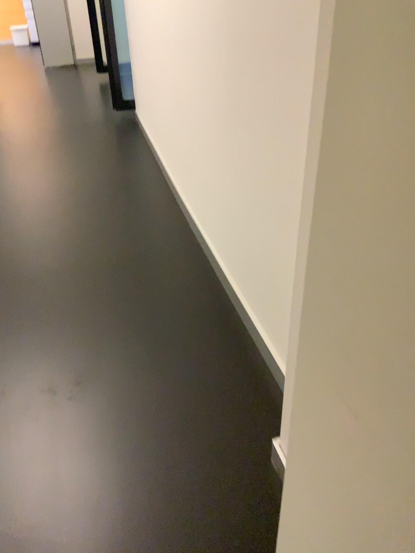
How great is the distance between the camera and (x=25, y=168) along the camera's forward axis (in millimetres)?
3238

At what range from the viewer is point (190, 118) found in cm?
207

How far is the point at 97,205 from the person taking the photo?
2678 millimetres

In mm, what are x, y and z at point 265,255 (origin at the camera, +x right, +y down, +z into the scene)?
(184, -67, 1443)

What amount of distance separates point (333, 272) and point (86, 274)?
1.70 m

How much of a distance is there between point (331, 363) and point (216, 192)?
137cm

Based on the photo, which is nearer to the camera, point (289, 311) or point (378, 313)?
point (378, 313)

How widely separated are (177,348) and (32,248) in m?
1.06

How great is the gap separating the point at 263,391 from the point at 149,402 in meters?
0.36

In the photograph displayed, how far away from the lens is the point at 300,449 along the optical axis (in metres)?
0.72

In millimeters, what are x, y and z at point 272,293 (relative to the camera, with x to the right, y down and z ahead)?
(204, 55, 1444)

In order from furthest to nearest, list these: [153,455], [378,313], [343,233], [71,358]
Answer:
1. [71,358]
2. [153,455]
3. [343,233]
4. [378,313]

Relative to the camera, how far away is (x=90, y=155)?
3.42 m

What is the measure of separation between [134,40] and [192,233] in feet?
6.04

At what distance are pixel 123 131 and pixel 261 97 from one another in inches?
114

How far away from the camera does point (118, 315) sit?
182 centimetres

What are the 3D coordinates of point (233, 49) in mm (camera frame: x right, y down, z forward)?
(80, -692, 1395)

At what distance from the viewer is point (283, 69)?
1.08 meters

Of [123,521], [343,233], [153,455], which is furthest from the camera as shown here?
[153,455]

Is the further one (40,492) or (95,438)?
(95,438)

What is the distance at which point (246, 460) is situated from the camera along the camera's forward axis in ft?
4.13

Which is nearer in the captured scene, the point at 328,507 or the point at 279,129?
the point at 328,507

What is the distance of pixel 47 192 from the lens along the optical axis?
287 centimetres
